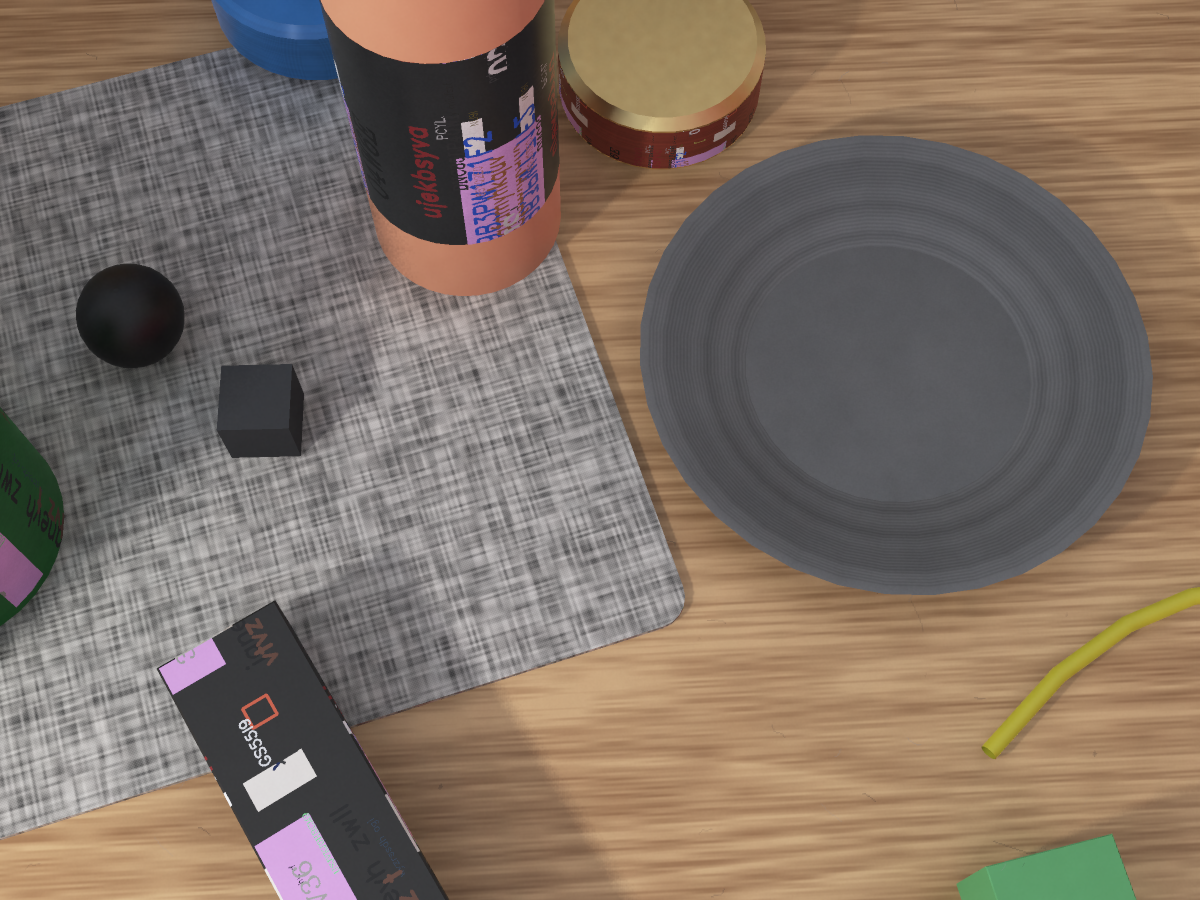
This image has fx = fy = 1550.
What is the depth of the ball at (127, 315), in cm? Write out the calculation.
Physical size ≈ 3.9 cm
Edges: (76, 315), (184, 315)
Apparent size = 184 - 76 = 108 px
Distance from the camera = focal length × physical size / apparent size = 1550 × 3.9 / 108 = 56.0 cm
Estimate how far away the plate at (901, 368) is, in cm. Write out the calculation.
Physical size ≈ 19.4 cm
Edges: (665, 250), (1126, 480)
Apparent size = √((1126 - 665)² + (480 - 250)²) = 515 px
Distance from the camera = focal length × physical size / apparent size = 1550 × 19.4 / 515 = 58.4 cm
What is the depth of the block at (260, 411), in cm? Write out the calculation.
Physical size ≈ 3.5 cm
Edges: (260, 365), (260, 456)
Apparent size = 456 - 365 = 91 px
Distance from the camera = focal length × physical size / apparent size = 1550 × 3.5 / 91 = 59.6 cm
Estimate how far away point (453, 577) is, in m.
0.573
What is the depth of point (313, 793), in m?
0.506
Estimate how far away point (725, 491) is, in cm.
57.1
